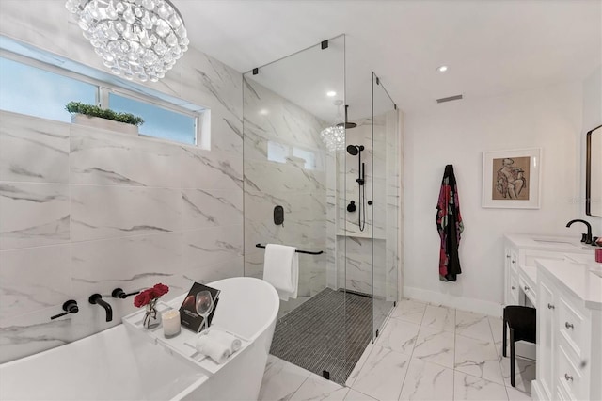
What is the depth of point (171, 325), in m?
1.41
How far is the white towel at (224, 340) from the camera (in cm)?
129.0
